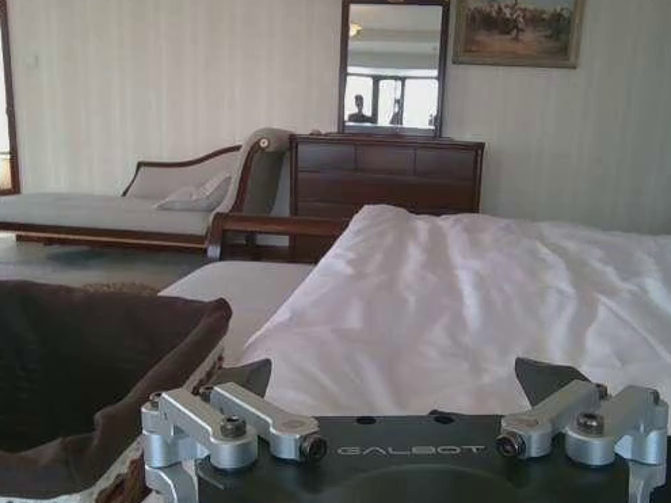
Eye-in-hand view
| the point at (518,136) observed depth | 3.5 metres. |
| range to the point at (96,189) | 3.9 metres. |
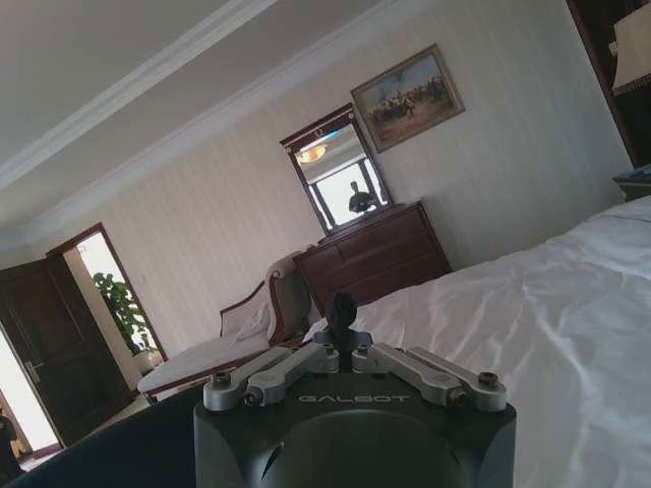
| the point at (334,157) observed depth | 3.6 metres. |
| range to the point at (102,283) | 5.1 metres. |
